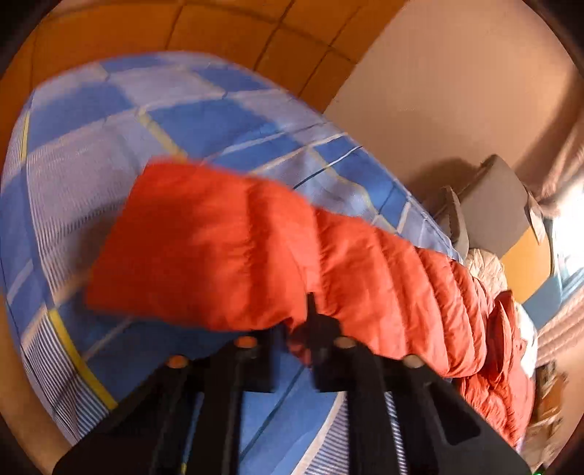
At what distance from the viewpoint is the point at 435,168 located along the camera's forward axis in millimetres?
1060

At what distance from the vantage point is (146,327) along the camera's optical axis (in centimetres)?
9.7

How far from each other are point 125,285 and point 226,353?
0.062 m

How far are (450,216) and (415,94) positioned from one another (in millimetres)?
801

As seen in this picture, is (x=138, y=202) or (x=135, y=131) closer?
(x=138, y=202)

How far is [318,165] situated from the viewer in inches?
10.12

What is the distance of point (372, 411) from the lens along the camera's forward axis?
0.146 feet

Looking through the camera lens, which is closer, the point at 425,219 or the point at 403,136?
the point at 425,219

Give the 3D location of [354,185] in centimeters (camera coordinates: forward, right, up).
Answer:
(26.9, 7.9, 7.3)

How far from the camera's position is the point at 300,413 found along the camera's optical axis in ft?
0.332

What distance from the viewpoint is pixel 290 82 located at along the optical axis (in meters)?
0.834

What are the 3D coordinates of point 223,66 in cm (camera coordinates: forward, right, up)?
(36.0, -14.7, 38.6)

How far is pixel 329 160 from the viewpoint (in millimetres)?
280

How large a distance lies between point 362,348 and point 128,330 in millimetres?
114

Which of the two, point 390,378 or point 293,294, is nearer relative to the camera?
point 390,378

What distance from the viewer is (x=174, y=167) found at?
0.374ft

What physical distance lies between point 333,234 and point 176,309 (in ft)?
0.396

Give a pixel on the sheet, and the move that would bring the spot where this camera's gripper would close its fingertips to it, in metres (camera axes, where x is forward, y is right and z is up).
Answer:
[109, 153], offset (0.000, -0.151, 0.111)
